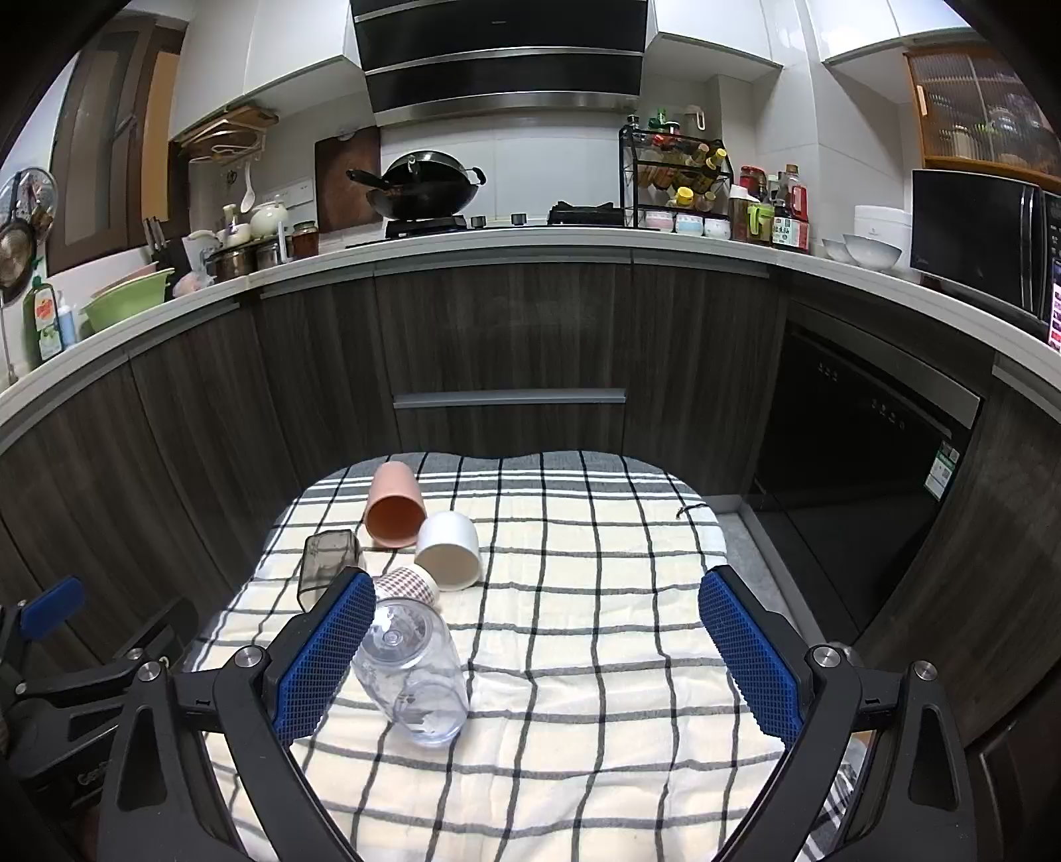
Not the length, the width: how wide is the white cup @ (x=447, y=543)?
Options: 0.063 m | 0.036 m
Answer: 0.063 m
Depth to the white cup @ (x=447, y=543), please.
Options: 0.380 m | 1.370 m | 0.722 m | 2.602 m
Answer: 0.380 m
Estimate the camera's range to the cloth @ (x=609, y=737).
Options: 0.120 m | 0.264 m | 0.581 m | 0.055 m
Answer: 0.264 m
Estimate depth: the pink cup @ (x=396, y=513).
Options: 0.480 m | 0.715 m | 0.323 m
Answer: 0.480 m
